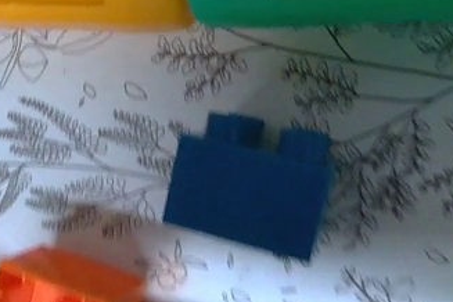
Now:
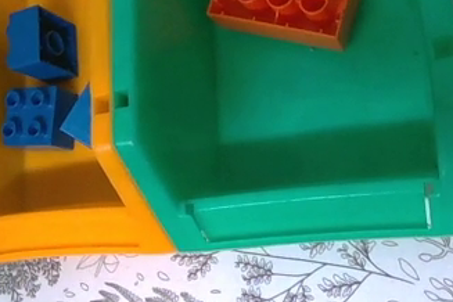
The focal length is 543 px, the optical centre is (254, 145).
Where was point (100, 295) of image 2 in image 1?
[10, 122]
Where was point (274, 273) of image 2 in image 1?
[361, 95]
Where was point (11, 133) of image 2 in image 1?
out of view
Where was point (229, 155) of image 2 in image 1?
out of view
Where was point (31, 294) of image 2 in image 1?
out of view
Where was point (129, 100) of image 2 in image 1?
out of view
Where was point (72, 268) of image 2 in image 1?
out of view
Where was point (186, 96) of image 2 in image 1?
out of view
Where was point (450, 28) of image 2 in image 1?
out of view
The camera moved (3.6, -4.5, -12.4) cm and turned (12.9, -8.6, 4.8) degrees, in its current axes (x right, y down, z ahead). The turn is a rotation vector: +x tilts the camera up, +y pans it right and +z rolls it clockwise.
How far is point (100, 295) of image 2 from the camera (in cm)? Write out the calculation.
Same point in image 1: (10, 122)
Lens distortion: small
Without the rotation = (10, 122) rotated by (-12.9, 8.6, -4.8) degrees = (103, 260)
Disparity in y = 260 - 295 = -35 px
Pixels from centre = 260 - 145 = 115 px
Depth = (focal length * move down - pixels from centre * move ahead) / disparity = (543 * (-4.5) - 115 * (-12.4)) / (-35) = (-2443.5 - (-1426)) / (-35) = -1017.5 / (-35) = 29.1 cm
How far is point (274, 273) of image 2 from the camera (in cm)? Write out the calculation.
Same point in image 1: (361, 95)
Lens distortion: small
Without the rotation = (361, 95) rotated by (-12.9, 8.6, -4.8) degrees = (450, 206)
Disparity in x = 450 - 274 = 176 px
Pixels from centre = 450 - 254 = 196 px
Depth = (focal length * move right - pixels from centre * move ahead) / disparity = (543 * 3.6 - 196 * (-12.4)) / 176 = (1954.8 - (-2430.4)) / 176 = 4385.2 / 176 = 24.9 cm
